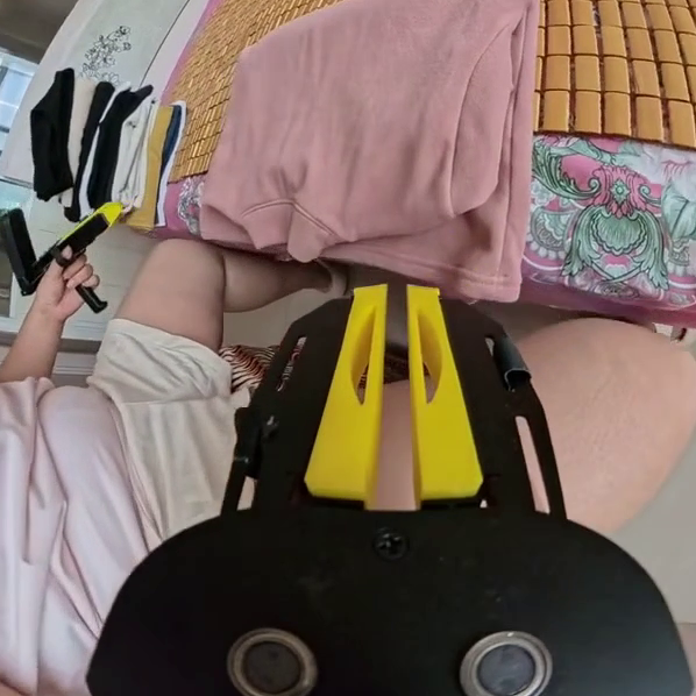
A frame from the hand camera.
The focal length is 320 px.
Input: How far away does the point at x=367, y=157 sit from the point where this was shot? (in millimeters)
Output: ~250 mm.
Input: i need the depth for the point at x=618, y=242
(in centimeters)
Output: ~17 cm.
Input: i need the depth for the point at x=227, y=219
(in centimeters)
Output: ~46 cm.
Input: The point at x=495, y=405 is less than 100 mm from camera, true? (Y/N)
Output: Y.
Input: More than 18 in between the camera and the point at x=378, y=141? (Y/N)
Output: N.
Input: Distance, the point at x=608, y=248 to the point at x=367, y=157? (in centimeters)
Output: ~21 cm.
